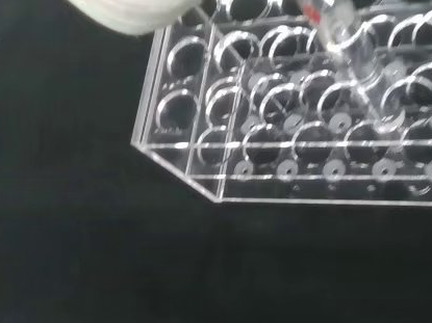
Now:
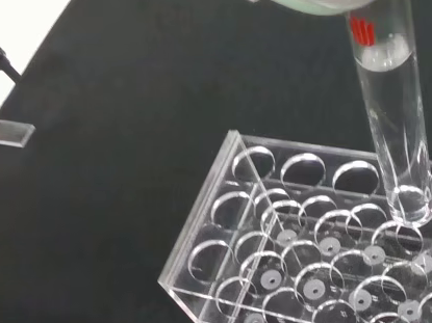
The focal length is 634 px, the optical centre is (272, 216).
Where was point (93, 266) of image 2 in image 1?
[83, 157]
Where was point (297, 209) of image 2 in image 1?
[263, 50]
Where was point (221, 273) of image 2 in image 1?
[196, 126]
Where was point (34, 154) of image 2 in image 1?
[1, 62]
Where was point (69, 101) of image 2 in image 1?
[19, 3]
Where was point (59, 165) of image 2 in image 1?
[26, 70]
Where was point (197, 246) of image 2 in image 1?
[161, 100]
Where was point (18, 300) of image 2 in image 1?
[23, 206]
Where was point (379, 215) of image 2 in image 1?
hidden
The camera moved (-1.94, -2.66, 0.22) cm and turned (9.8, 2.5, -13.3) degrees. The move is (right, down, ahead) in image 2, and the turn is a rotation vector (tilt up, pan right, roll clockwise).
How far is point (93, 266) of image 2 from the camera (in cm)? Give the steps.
In image 1: (83, 157)
Lens distortion: small
With the camera's turn undone = (83, 157) rotated by (-9.8, -2.5, 13.3) degrees = (60, 219)
Shift in y = 219 - 266 = -47 px
Pixels from centre = 219 - 216 = 3 px
Depth = (focal length * move down - pixels from centre * move ahead) / shift = (634 * (-2.66) - 3 * 0.22) / (-47) = (-1686.44 - 0.66) / (-47) = -1687.1 / (-47) = 35.9 cm
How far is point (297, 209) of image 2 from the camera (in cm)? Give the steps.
In image 1: (263, 50)
Lens distortion: small
With the camera's turn undone = (263, 50) rotated by (-9.8, -2.5, 13.3) degrees = (261, 160)
Shift in y = 160 - 209 = -49 px
Pixels from centre = 160 - 216 = -56 px
Depth = (focal length * move down - pixels from centre * move ahead) / shift = (634 * (-2.66) - (-56) * 0.22) / (-49) = (-1686.44 - (-12.32)) / (-49) = -1674.12 / (-49) = 34.2 cm
